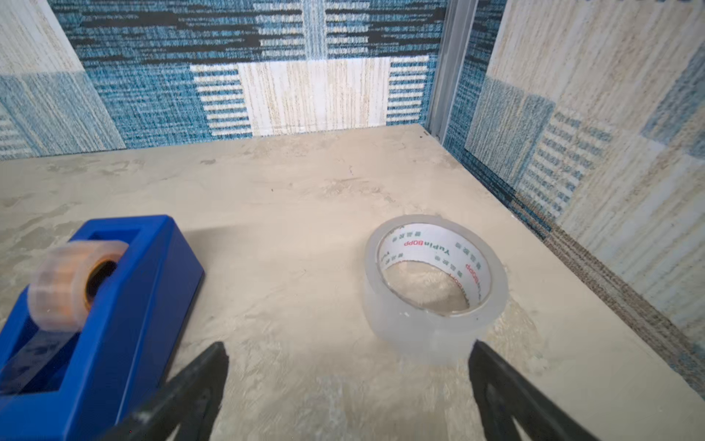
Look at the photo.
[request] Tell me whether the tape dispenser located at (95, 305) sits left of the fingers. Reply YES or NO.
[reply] YES
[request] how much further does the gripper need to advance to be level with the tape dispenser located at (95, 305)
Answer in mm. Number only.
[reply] 34
